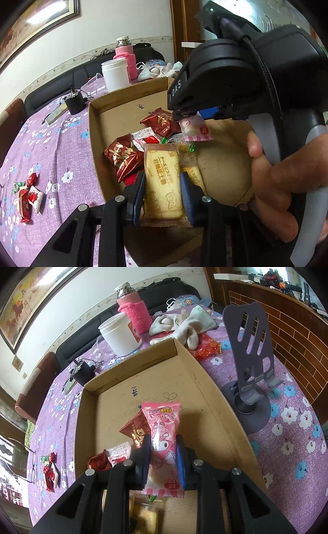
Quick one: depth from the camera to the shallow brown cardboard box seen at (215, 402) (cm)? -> 13.5
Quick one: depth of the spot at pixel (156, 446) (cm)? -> 10.6
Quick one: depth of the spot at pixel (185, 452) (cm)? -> 8.8
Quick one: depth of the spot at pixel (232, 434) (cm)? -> 11.1
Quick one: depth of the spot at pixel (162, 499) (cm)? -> 11.4
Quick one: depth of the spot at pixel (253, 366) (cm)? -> 8.7
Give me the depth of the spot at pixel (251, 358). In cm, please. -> 8.3
